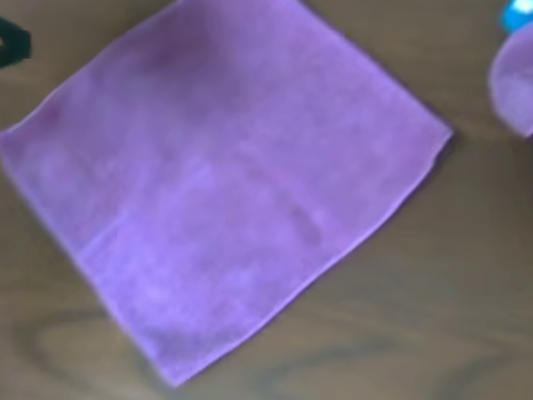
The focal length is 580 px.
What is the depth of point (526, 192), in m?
0.471
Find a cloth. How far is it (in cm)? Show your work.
Position in the image: (224, 153)
Endpoints: (82, 270), (354, 48)
Size in the image = √((354 - 82)² + (270 - 48)²) = 351 px
Real size ≈ 30.2 cm
Distance = focal length × real size / size in the image = 580 × 30.2 / 351 = 49.9 cm
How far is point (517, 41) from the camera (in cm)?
48.7
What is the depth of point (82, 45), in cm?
54.5
